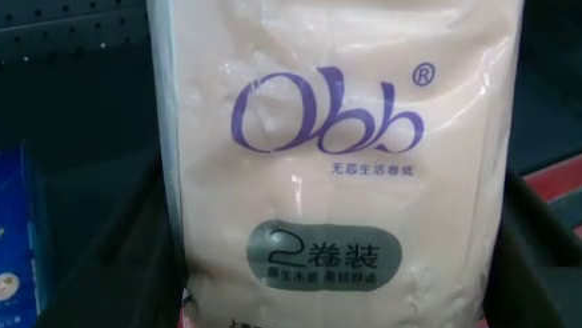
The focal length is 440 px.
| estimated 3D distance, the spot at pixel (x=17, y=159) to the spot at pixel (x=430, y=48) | 33 cm |
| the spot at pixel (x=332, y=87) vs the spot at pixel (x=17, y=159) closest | The spot at pixel (x=332, y=87) |
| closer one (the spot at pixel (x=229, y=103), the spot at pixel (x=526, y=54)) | The spot at pixel (x=229, y=103) |
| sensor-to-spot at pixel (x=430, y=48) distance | 8 cm |
